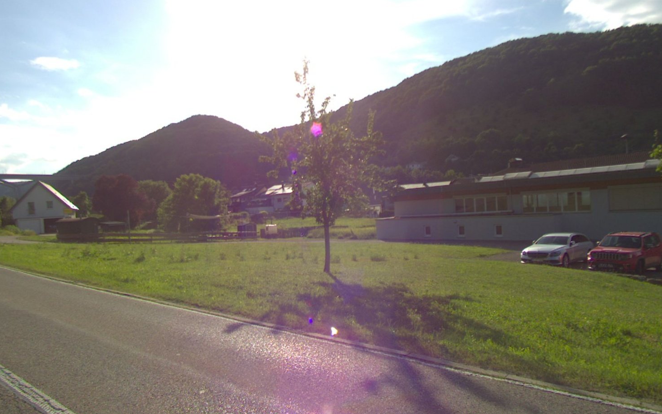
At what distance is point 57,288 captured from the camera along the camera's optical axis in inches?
357

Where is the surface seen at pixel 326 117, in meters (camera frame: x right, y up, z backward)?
(-0.17, 2.79, -14.49)

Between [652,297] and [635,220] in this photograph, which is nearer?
[652,297]

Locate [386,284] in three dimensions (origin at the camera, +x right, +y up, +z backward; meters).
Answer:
(1.50, -2.05, -12.45)

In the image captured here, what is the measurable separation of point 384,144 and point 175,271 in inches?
304

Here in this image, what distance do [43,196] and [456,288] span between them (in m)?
79.3

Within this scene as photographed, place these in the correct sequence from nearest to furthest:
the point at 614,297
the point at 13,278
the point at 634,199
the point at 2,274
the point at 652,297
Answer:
the point at 13,278, the point at 2,274, the point at 614,297, the point at 652,297, the point at 634,199

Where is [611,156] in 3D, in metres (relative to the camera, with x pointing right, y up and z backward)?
(32.75, 5.74, -55.75)

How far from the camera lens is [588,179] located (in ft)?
109

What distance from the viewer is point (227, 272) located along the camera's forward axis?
14.0m

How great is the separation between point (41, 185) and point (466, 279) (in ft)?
257

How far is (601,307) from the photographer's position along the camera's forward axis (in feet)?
32.0

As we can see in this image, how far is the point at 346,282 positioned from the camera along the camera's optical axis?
12.3m

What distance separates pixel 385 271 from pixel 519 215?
1004 inches

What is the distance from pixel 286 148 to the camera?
579 inches

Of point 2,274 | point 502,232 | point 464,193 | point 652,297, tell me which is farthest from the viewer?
point 464,193

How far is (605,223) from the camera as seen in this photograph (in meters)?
33.4

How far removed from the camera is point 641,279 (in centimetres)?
1682

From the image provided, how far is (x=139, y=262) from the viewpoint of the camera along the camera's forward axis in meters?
16.8

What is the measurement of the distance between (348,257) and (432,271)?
7.53 metres

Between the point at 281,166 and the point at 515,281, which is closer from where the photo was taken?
the point at 515,281

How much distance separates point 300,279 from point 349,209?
355 centimetres
